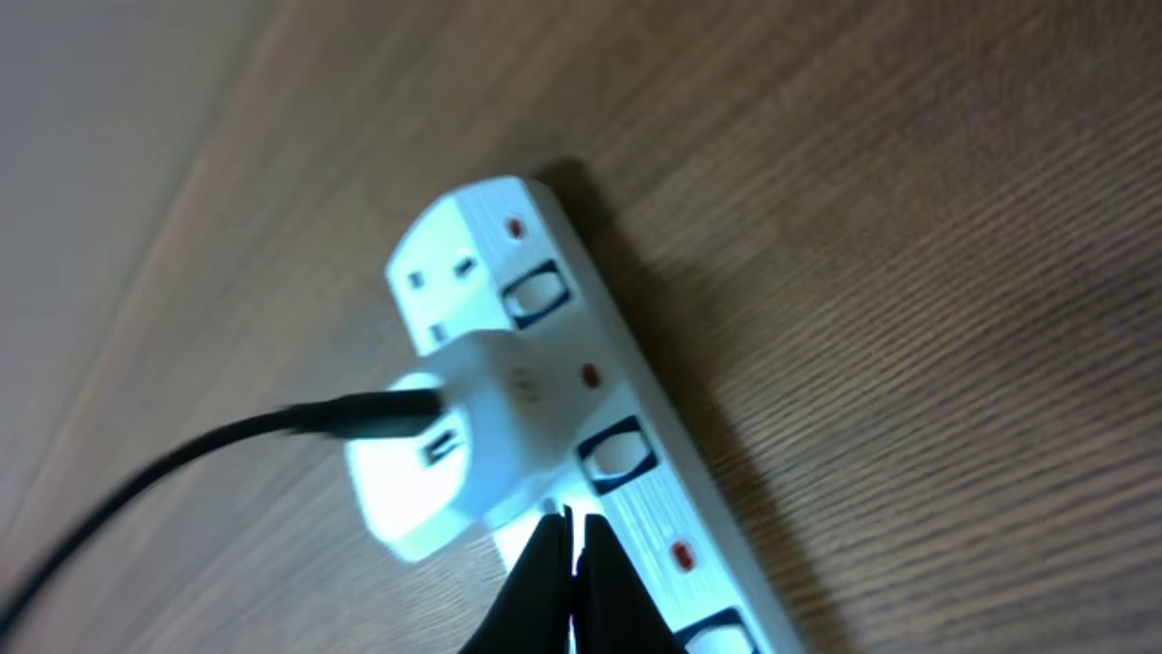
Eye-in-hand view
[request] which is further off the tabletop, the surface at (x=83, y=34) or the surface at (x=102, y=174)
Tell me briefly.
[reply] The surface at (x=83, y=34) is higher.
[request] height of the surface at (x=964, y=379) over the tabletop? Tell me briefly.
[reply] It's 0.0 centimetres up.
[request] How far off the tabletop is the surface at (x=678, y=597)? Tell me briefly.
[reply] Its height is 2.2 centimetres.
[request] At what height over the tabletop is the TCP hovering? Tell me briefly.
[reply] I'd estimate 8.4 centimetres.
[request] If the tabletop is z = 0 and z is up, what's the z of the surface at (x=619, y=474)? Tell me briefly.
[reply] It's 2.2 centimetres up.
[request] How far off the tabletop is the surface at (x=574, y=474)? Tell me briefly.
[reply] Its height is 2.5 centimetres.
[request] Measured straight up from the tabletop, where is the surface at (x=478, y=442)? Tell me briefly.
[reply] It's 5.8 centimetres up.
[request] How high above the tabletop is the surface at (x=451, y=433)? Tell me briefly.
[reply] It's 6.0 centimetres up.
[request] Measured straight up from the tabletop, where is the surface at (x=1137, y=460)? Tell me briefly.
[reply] It's 0.0 centimetres up.
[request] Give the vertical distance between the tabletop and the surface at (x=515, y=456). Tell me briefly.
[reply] Its height is 5.3 centimetres.
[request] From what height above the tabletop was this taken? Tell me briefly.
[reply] It's 16.1 centimetres up.
